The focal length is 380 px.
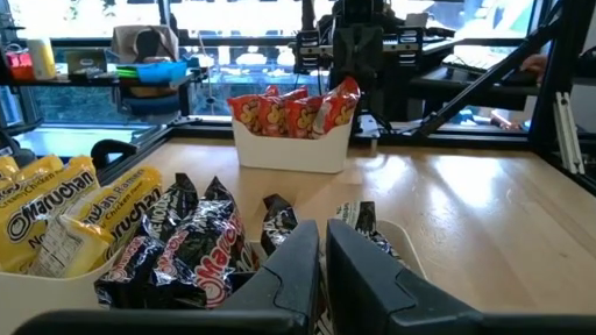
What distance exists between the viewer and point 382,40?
56.0cm

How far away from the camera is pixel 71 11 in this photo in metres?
3.345

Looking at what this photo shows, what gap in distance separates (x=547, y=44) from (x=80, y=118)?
3.864m

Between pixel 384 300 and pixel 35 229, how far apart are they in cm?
31.0

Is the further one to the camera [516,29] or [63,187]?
[516,29]

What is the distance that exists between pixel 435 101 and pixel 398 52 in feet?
1.875

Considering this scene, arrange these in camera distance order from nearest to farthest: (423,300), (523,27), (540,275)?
(423,300), (540,275), (523,27)

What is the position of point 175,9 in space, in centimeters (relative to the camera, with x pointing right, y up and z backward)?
(-110.0, 141.1, -331.5)

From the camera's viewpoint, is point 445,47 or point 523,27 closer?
point 445,47

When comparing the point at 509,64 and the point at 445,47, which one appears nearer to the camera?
the point at 509,64

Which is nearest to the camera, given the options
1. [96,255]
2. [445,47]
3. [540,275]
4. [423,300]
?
[423,300]

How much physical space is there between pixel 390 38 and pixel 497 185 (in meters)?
0.278

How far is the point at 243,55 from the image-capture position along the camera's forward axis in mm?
3307

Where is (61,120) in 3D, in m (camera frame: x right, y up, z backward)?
(-2.336, 0.465, -3.601)

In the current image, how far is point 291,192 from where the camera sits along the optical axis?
0.554m

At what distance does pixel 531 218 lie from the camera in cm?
49.3

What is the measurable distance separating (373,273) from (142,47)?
350.5 centimetres

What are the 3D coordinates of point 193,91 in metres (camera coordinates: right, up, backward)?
(-0.687, 0.501, -2.452)

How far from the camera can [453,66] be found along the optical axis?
3.690 feet

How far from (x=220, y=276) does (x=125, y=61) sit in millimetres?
3391

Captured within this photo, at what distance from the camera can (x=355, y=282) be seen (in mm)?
74

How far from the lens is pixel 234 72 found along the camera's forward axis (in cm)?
331.0

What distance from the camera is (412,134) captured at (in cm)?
74.5
